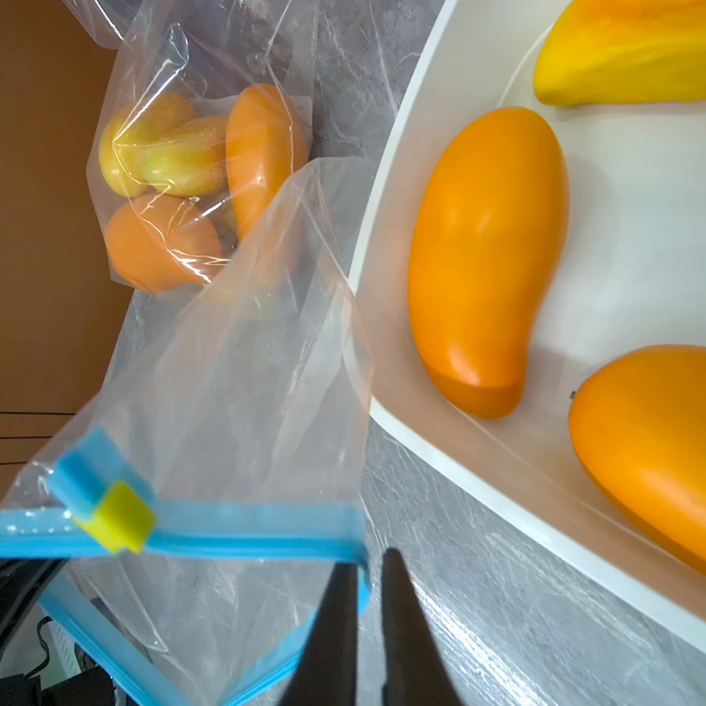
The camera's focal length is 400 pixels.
(1) What side-to-side motion aligns the claw with the tub located at x=675, y=257 (mm)? No need to be exact. Just the number. Count right as positive.
Solution: +156
(2) wrist view, how much up or down to line the jaws with the tub located at x=675, y=257 (mm)? No need to be exact. Just the number. Use signs: + is down.
Solution: -34
(3) What's the distance to the tub located at x=675, y=257 from the camera position (mm)? No need to be exact. Just the number.
Solution: 204
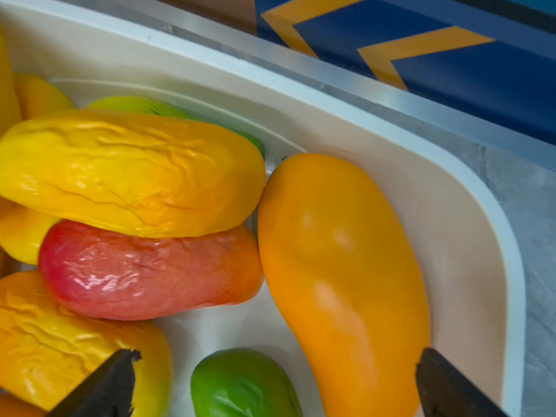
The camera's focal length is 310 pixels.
(4) What side-to-side motion aligns the claw with the white tray located at x=464, y=254 (mm)? No need to be exact. Just the number. Count right as positive.
Solution: +99
(5) What's the distance to the red mango located at x=150, y=271 from the camera position (mm)? No need to be exact. Just the number.
Solution: 154
